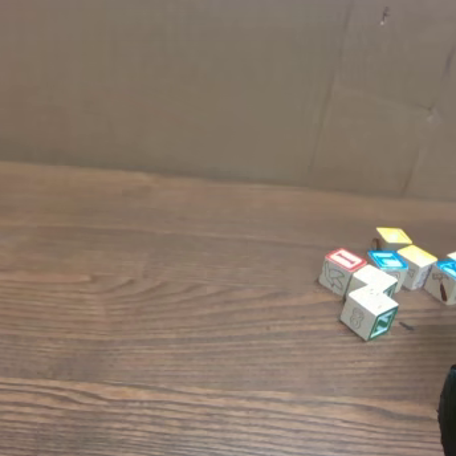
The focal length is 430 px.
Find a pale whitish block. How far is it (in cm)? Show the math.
Pixel: (370, 309)
Opposite edges: (346, 300), (389, 325)
Apparent size = √((389 − 346)² + (325 − 300)²) = 50 px
Real size ≈ 4.1 cm
Distance from the camera = focal length × real size / apparent size = 430 × 4.1 / 50 = 35.3 cm
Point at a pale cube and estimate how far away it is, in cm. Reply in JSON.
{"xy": [450, 285], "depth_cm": 40.8}
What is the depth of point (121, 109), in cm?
58.8
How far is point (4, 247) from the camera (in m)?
0.425
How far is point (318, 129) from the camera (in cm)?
59.2
